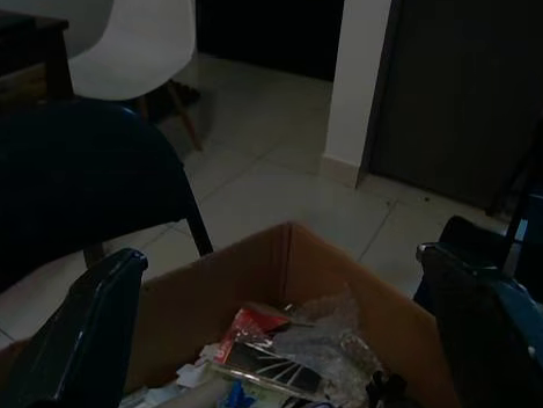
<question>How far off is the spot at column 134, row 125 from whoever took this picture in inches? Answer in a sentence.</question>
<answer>The camera is 22.4 inches from the spot at column 134, row 125.</answer>
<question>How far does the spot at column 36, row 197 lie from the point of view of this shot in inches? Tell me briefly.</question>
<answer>Somewhere near 20.1 inches.</answer>
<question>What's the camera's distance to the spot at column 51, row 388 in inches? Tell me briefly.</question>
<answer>2.5 inches, roughly.</answer>
